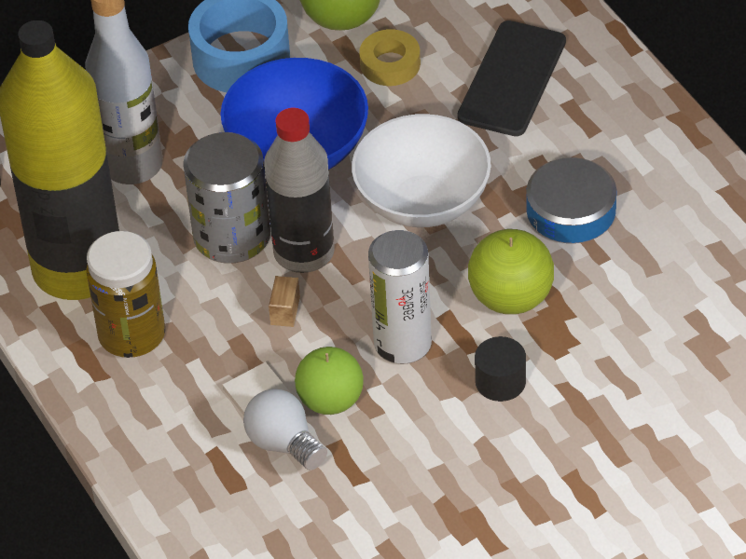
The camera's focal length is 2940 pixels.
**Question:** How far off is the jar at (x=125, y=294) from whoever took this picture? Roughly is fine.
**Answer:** 263 centimeters

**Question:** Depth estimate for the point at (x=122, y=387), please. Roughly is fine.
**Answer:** 268 centimeters

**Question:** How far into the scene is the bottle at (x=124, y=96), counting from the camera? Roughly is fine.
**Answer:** 275 centimeters

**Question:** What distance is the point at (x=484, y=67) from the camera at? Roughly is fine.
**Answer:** 291 centimeters

